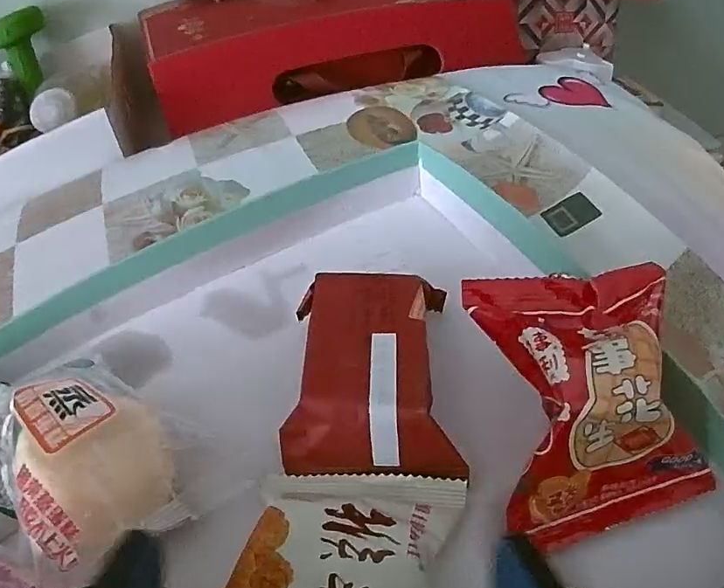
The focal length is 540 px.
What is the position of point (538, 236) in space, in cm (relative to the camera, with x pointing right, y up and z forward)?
(7.0, 2.5, 20.7)

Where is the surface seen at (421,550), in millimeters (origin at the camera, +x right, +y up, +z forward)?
(17, -69, 135)

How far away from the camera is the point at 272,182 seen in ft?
0.97

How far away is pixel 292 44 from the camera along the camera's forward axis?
409 mm

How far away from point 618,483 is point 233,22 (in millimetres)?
452

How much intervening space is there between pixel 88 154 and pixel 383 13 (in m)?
0.27

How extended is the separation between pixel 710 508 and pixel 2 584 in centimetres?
23.0

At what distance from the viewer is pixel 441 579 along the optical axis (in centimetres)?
14.4

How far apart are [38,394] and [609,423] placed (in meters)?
0.17

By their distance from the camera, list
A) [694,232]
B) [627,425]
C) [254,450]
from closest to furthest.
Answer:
[627,425] → [254,450] → [694,232]

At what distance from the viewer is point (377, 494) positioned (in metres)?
0.15

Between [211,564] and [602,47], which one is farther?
[602,47]

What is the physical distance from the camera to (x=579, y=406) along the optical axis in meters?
0.13

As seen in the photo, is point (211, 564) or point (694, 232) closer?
point (211, 564)

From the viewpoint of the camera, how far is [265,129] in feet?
1.10

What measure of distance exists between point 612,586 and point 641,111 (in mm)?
328

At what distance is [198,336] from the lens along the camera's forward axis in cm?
22.2

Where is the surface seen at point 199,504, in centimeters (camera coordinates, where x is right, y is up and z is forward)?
(-5.6, -7.1, 16.8)

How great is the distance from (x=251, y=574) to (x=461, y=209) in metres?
0.18

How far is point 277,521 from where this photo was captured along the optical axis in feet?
0.45

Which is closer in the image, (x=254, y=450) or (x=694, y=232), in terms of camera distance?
(x=254, y=450)

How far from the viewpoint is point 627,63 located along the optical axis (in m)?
0.82

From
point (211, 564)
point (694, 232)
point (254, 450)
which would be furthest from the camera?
point (694, 232)
